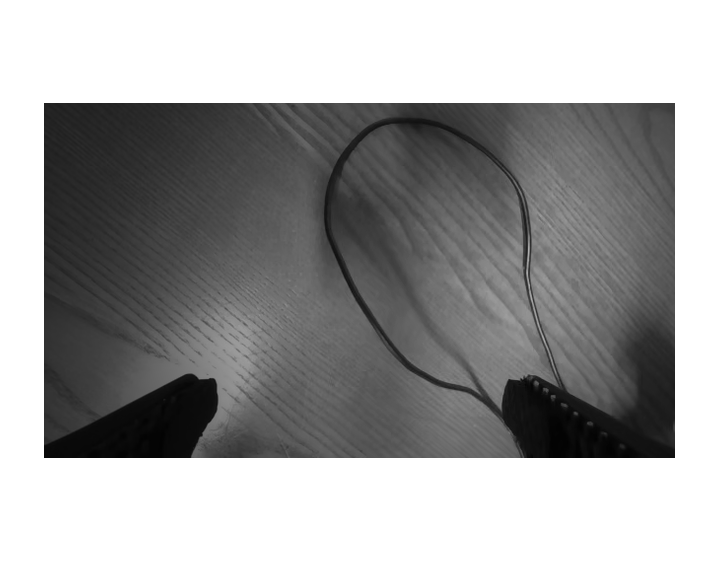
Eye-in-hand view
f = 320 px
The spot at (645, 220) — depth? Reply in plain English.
In camera coordinates, the spot at (645, 220) has a depth of 30.4 cm.
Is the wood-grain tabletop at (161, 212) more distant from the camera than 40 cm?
No
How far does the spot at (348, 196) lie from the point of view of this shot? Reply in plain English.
The spot at (348, 196) has a depth from the camera of 25.3 cm.
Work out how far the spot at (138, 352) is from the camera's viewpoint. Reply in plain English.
The spot at (138, 352) appears at a camera distance of 23.3 cm.
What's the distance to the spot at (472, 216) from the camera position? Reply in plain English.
Relative to the camera, the spot at (472, 216) sits at a depth of 27.3 cm.
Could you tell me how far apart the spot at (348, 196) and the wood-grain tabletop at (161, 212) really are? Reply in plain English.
The spot at (348, 196) and the wood-grain tabletop at (161, 212) sit about 13.7 cm from each other.
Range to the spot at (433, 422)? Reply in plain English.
The spot at (433, 422) lies at roughly 27.9 cm from the camera.
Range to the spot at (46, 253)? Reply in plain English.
From where the picture was taken, the spot at (46, 253) is about 21.9 cm away.
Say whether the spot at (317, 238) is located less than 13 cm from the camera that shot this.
No
